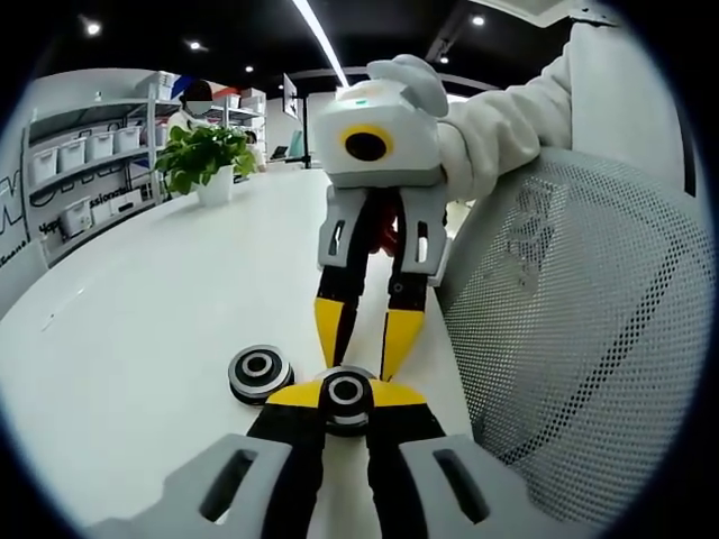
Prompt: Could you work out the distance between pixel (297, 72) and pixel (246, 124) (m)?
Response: 1.66

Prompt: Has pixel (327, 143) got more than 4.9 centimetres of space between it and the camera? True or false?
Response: True.

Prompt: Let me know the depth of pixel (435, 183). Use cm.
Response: 14

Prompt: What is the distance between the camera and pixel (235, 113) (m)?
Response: 2.98

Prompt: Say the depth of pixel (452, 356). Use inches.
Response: 6

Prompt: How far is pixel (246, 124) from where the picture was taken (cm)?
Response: 367

